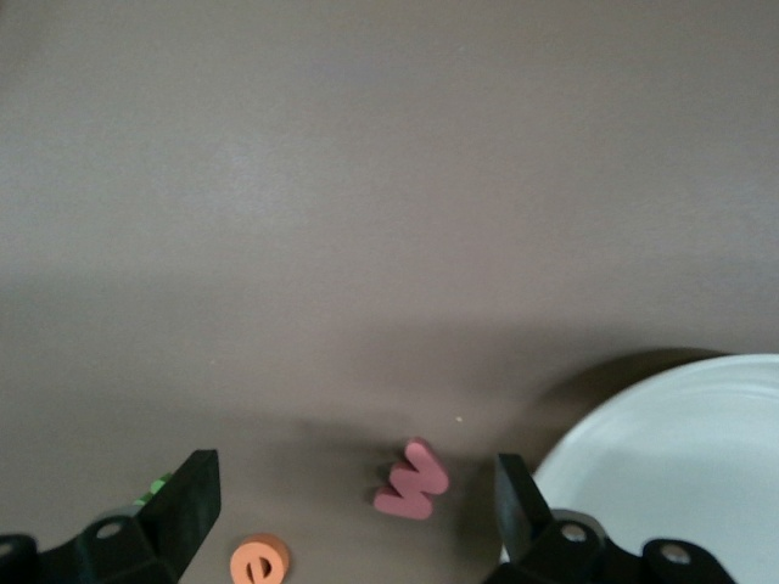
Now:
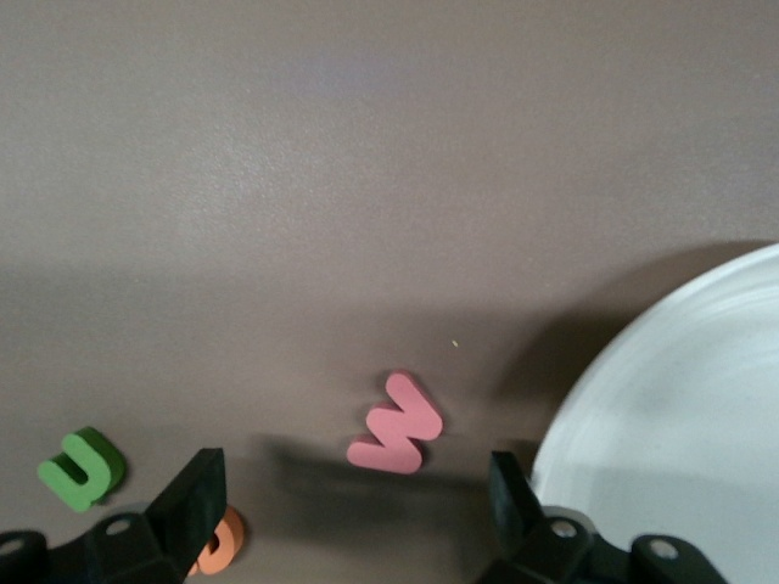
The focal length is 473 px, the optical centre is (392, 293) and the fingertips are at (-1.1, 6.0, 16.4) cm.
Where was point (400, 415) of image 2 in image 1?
[415, 474]
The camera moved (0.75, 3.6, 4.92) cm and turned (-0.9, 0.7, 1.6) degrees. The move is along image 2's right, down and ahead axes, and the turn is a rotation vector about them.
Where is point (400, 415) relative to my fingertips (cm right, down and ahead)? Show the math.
Match in image 1: (415, 474)
Lens distortion: small
Without the rotation = (415, 474) rotated by (0.9, -0.7, -1.6) degrees = (414, 465)
Parallax in y = 465 - 415 = 50 px
Pixels from centre = 465 - 293 = 172 px
Depth = (focal length * move down - pixels from centre * move ahead) / parallax = (473 * 3.6 - 172 * 4.92) / 50 = (1702.8 - 846.24) / 50 = 856.56 / 50 = 17.1 cm
Right of the camera = (x - centre x) * depth / focal length = (400 - 392) * 17.1 / 473 = 0.3 cm
Down from the camera = (y - centre y) * depth / focal length = (415 - 293) * 17.1 / 473 = 4.4 cm
From the fingertips = (right, down, depth) - fingertips = (0.3, 4.4, 17.1) - (-1.1, 6.0, 16.4) = (1.4, -1.6, 0.7) cm
Between the fingers? maybe
